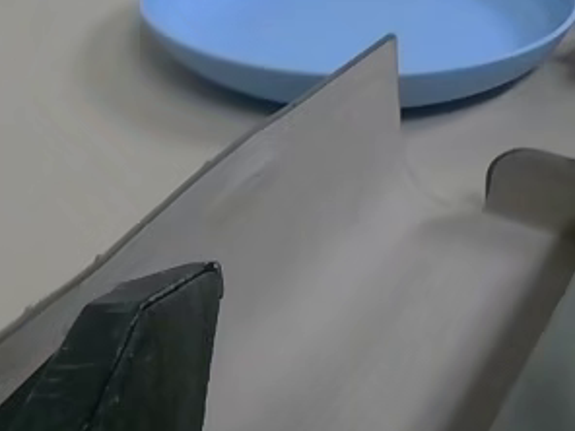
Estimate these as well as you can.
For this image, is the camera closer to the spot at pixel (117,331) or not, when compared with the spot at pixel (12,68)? Yes
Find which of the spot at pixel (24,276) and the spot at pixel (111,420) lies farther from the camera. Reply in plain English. The spot at pixel (24,276) is the farther one.
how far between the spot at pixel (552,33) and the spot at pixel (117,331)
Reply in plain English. Just about 25.0 cm.
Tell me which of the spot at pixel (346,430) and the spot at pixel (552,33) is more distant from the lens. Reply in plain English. The spot at pixel (552,33) is deeper.
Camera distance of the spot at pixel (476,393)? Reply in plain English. About 17.4 cm from the camera.
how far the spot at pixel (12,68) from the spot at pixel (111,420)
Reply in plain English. Close to 28.8 cm.
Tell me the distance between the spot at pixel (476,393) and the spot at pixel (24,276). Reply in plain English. Roughly 12.7 cm.
